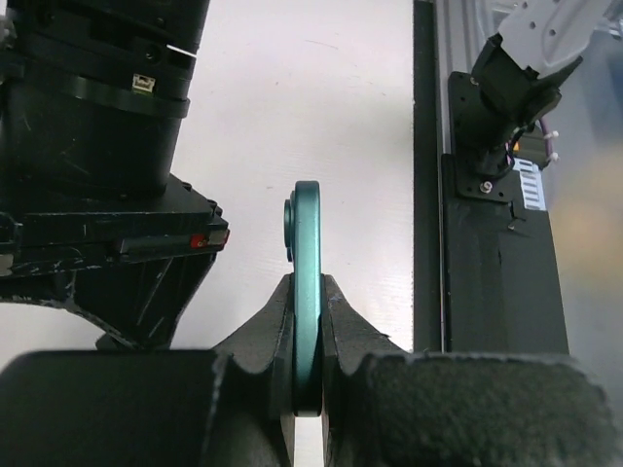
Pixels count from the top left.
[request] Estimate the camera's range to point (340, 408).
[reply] ~5.3 centimeters
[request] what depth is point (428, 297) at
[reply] ~40.4 centimeters
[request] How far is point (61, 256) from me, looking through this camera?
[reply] ~12.0 centimeters
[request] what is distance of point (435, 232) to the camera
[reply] ~43.6 centimeters
